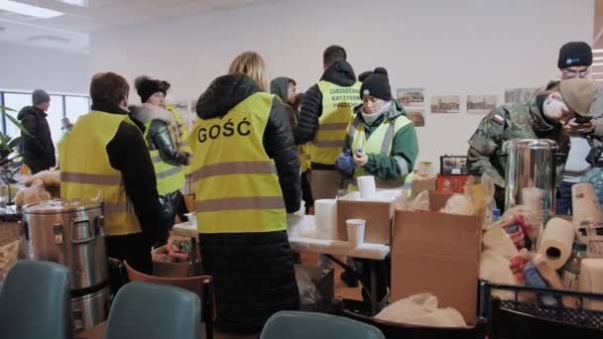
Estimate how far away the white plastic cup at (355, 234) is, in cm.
172.6
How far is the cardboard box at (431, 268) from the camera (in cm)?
146.5
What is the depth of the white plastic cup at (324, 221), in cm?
188.9
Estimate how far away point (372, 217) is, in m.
1.74
